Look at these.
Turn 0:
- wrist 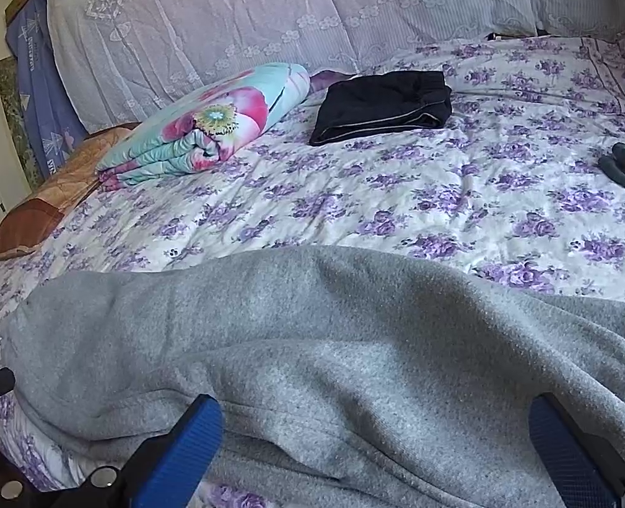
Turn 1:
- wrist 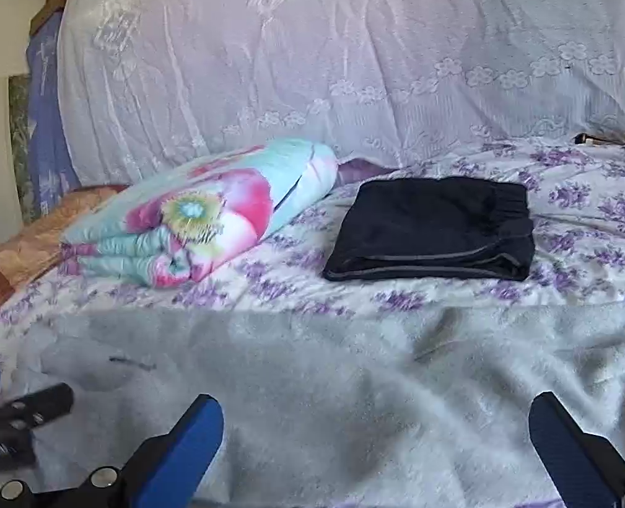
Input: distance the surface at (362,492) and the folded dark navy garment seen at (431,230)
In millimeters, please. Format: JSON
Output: {"estimate_mm": 359}
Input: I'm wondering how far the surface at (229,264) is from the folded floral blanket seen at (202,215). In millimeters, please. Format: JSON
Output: {"estimate_mm": 77}
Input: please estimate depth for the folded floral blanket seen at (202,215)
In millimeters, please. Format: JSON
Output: {"estimate_mm": 489}
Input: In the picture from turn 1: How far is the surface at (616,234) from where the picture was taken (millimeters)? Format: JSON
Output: {"estimate_mm": 404}
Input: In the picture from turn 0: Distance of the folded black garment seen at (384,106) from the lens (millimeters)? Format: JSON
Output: {"estimate_mm": 683}
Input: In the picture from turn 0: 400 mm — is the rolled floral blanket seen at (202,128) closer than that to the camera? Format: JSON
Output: {"estimate": false}
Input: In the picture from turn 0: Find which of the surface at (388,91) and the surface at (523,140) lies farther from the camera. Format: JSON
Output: {"estimate": "surface at (388,91)"}
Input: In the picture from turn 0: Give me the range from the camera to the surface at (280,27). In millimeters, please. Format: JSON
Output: {"estimate_mm": 900}
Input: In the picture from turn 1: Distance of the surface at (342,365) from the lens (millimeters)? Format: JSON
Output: {"estimate_mm": 269}
